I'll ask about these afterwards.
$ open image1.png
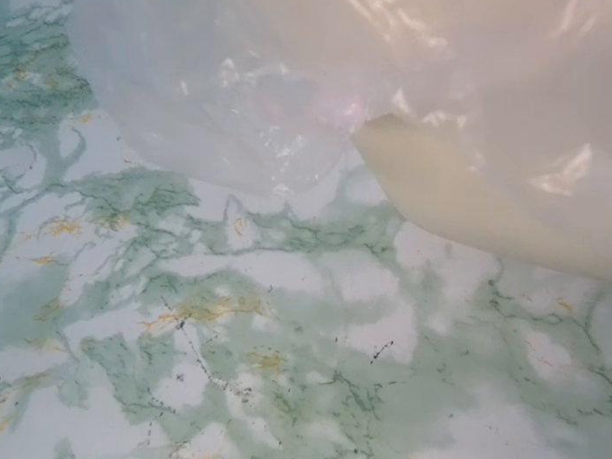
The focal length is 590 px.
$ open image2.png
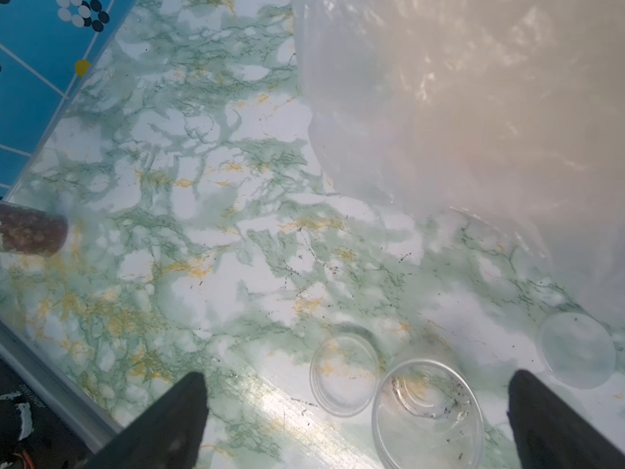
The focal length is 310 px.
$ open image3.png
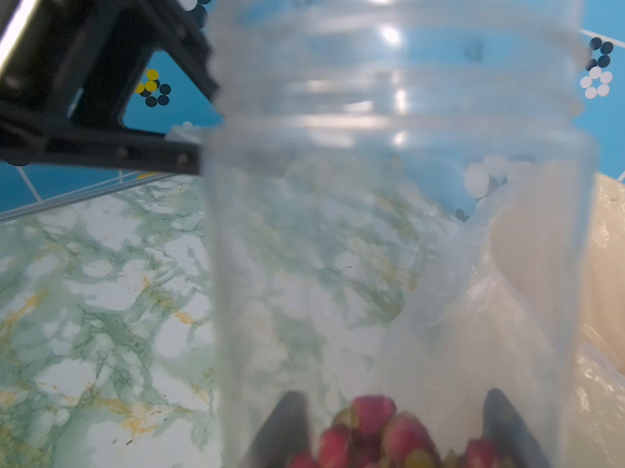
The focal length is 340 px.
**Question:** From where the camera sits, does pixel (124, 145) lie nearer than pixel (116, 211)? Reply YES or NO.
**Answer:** YES

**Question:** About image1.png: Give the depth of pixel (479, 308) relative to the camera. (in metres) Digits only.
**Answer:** 0.280

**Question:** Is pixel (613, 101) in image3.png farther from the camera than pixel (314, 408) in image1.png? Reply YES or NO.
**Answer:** YES

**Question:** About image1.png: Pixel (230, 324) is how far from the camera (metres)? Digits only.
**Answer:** 0.327

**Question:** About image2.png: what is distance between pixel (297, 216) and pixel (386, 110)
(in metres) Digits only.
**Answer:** 0.255

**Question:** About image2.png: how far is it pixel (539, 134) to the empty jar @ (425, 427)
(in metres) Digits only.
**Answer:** 0.276

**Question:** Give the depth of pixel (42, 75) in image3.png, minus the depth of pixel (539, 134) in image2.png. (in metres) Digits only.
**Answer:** 0.025

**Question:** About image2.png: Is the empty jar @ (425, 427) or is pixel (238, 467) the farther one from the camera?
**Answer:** pixel (238, 467)

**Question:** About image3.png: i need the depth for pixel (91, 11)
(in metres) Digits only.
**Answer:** 0.101

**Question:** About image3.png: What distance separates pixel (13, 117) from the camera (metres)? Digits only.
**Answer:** 0.100

